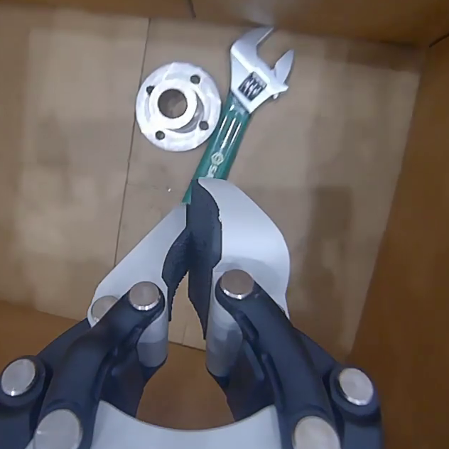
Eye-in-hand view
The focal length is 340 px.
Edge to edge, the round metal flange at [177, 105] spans 5cm.
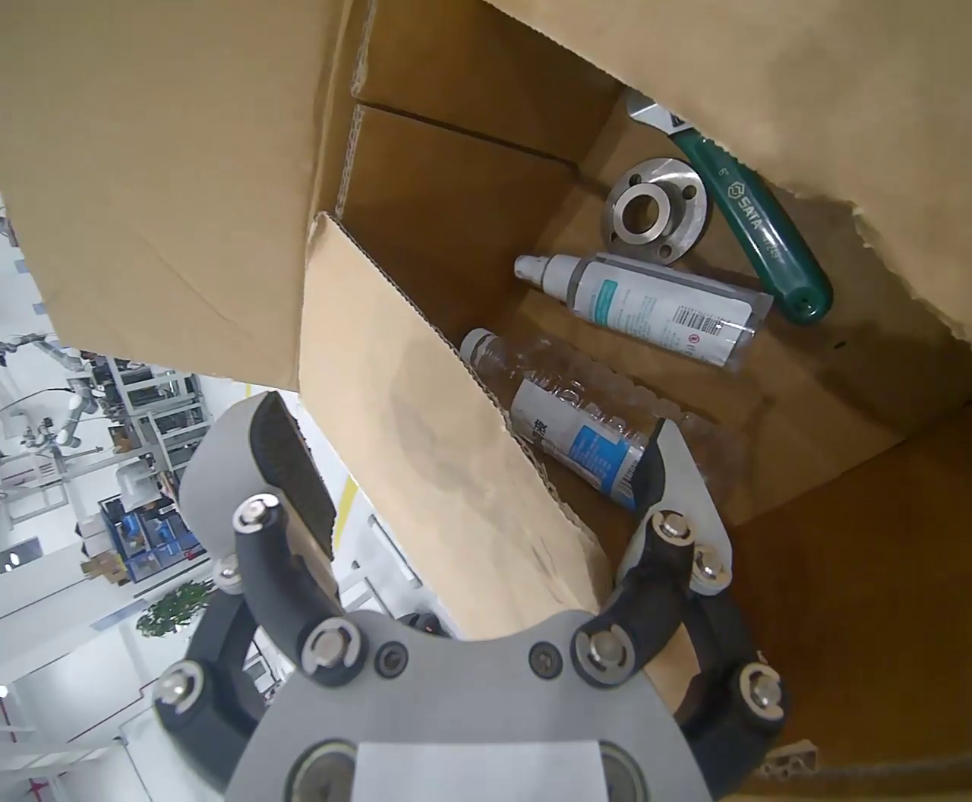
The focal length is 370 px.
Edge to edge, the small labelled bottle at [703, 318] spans 4cm.
